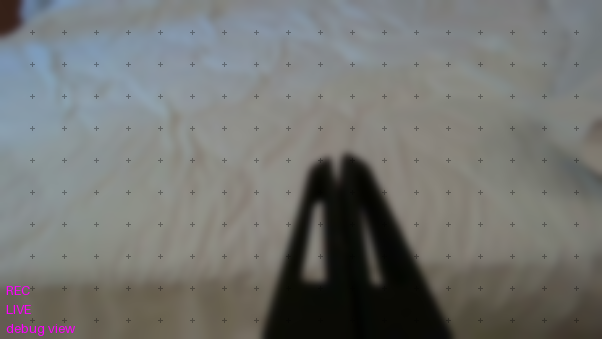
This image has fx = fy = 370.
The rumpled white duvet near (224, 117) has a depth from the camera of 0.61 m.
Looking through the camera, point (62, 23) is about 0.95 m away.
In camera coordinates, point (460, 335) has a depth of 0.48 m.
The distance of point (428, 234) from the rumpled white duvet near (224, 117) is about 0.37 m.
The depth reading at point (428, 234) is 0.44 m.
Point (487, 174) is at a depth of 0.50 m.
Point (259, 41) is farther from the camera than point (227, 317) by 0.39 m.
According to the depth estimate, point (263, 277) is 0.43 m from the camera.
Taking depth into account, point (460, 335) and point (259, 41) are 0.70 m apart.
